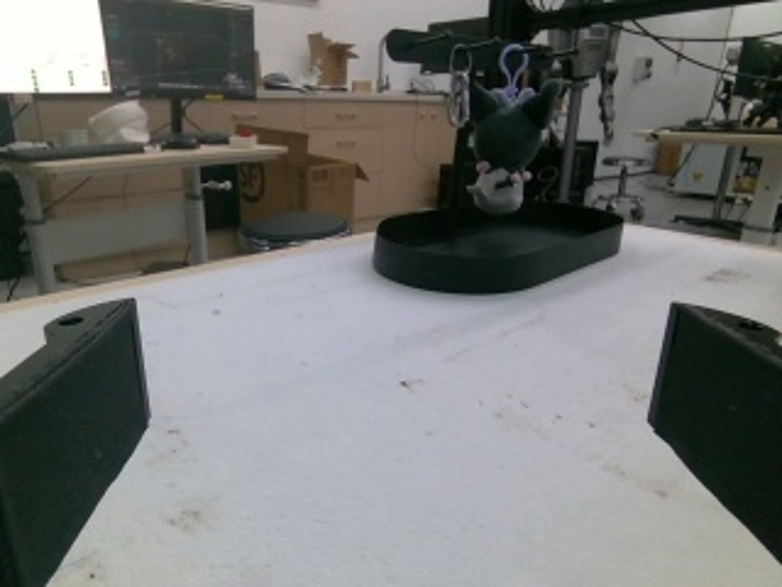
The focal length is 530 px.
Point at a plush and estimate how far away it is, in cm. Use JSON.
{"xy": [511, 116], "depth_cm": 49.9}
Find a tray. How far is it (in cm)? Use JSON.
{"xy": [443, 238], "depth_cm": 55.6}
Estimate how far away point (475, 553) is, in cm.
17.1
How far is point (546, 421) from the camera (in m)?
0.24
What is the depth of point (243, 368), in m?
0.29
